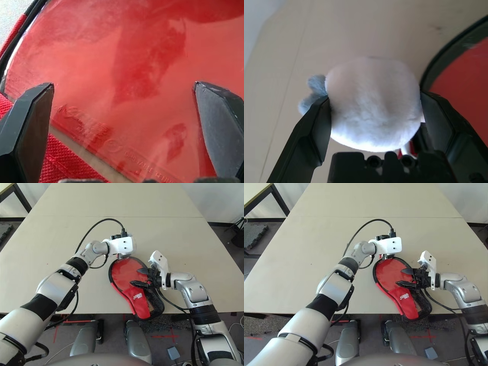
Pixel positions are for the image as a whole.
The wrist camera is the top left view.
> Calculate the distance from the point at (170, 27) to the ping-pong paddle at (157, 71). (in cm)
3.0 centimetres.
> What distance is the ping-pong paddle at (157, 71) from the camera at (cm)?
13.9 centimetres.
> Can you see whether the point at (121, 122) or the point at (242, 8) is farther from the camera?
The point at (242, 8).
